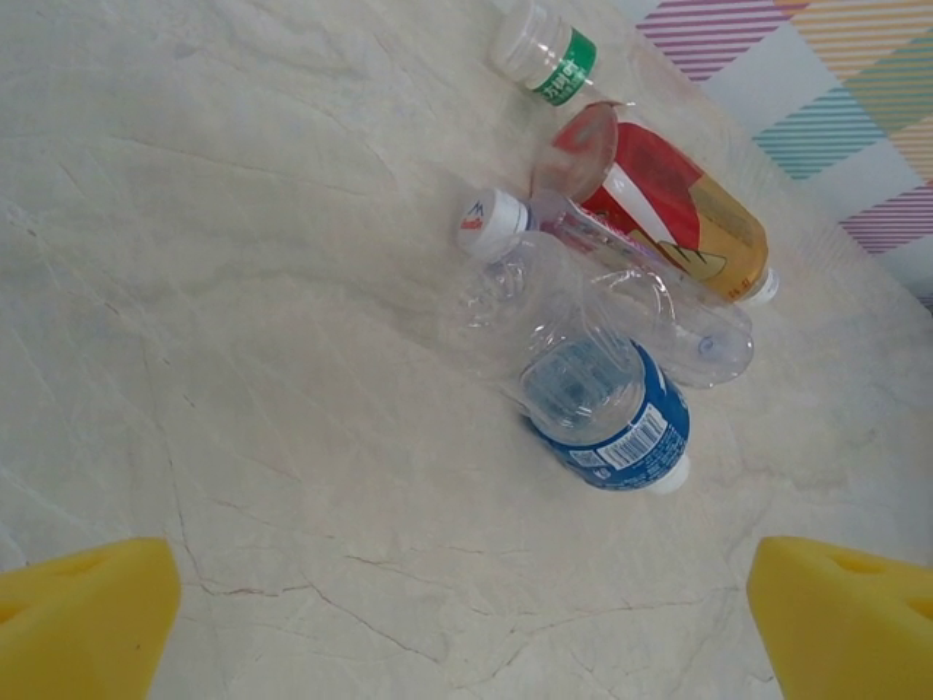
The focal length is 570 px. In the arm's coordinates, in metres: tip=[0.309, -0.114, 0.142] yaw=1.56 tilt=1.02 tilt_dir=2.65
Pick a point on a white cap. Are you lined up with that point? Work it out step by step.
White cap: at (493, 222)
Spot straight below the gripper: (231, 580)
Error right in the image ~ 0.076 m
Error up in the image ~ 0.143 m
Image right, in the arm's axes = (cos(yaw), sin(yaw)) = (cos(1.56), sin(1.56)) = (0.011, 1.000)
Image up, in the arm's axes = (-sin(yaw), cos(yaw)) = (-1.000, 0.011)
Move = error right * image right + error up * image up = 0.076 * (0.011, 1.000) + 0.143 * (-1.000, 0.011) = (-0.142, 0.078) m
Target = tip + move = (0.309, -0.114) + (-0.142, 0.078) = (0.167, -0.036) m
Length of the move = sqrt((-0.142)**2 + 0.078**2) = 0.162 m
Lined up (within 0.02 m)? 0.162 >= 0.02, so no
